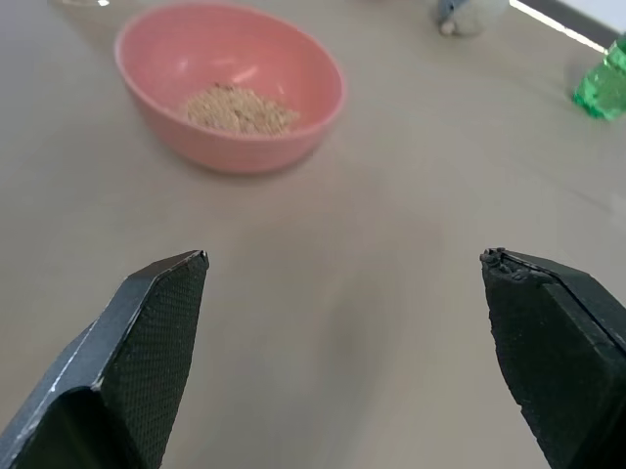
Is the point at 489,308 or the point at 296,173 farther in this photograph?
the point at 296,173

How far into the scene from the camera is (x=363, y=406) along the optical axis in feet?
0.560

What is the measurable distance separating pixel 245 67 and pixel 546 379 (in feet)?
0.936

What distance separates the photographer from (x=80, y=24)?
0.994 ft

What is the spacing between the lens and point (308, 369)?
17.4 cm

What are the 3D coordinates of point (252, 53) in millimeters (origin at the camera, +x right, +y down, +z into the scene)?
(-43, -136, 291)

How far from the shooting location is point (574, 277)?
73 mm

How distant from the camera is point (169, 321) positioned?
7.5 centimetres

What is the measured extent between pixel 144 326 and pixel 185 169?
0.633 feet

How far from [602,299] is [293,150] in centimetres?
19.6

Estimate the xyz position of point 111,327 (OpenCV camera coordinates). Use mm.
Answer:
(-32, 16, 62)

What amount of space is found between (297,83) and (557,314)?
0.263 m

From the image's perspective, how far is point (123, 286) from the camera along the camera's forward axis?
0.237ft

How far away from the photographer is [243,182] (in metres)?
0.250

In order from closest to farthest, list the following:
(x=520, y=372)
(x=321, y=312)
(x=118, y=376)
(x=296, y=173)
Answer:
(x=118, y=376)
(x=520, y=372)
(x=321, y=312)
(x=296, y=173)

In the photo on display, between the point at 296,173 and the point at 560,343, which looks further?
the point at 296,173

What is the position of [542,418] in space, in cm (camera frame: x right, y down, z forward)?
(4.4, 3.6, 7.2)

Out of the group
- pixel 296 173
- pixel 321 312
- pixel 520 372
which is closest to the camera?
pixel 520 372

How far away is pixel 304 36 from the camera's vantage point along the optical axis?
0.904ft

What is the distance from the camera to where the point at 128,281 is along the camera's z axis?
73 millimetres

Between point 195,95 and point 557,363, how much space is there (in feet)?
0.886

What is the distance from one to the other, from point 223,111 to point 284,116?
4.4 centimetres

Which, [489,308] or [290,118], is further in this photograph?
[290,118]
